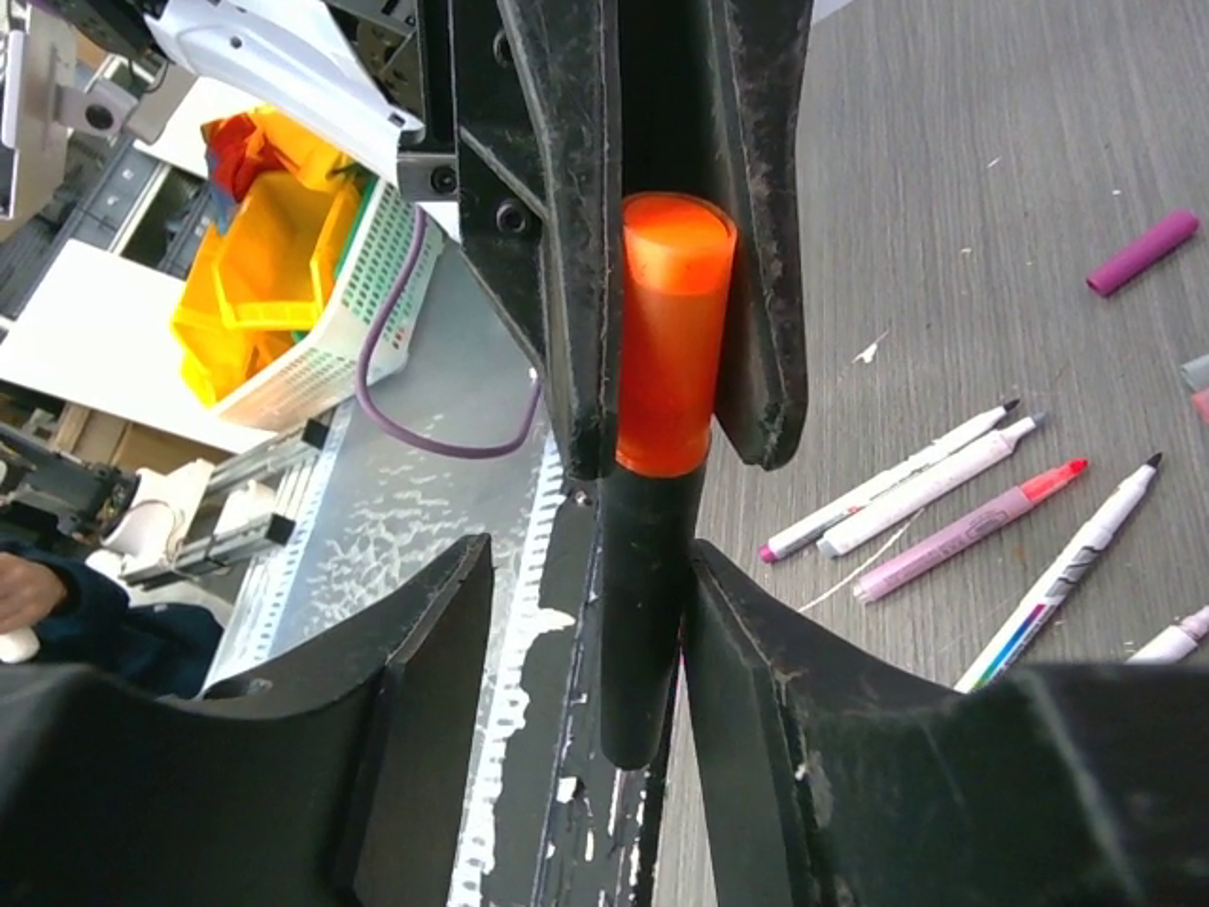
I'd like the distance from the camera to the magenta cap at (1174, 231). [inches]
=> 11.9
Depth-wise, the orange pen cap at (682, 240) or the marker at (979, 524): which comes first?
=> orange pen cap
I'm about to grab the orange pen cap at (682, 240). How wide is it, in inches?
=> 0.5
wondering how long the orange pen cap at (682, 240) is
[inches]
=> 1.5
